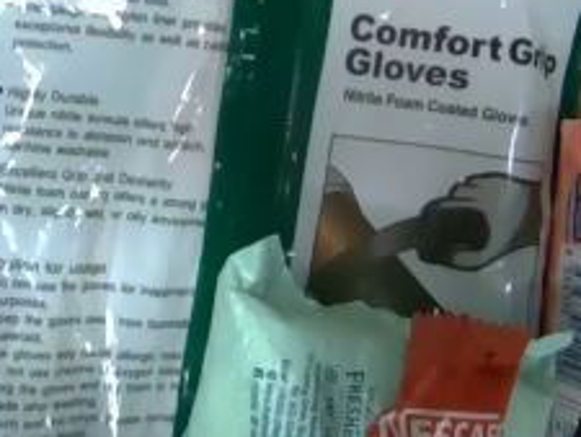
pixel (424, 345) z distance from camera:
14.7 centimeters.
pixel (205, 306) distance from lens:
17.4 centimeters.
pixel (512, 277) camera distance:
19.2 centimeters.
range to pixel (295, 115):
17.4 centimeters.
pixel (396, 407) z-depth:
14.6 centimeters.
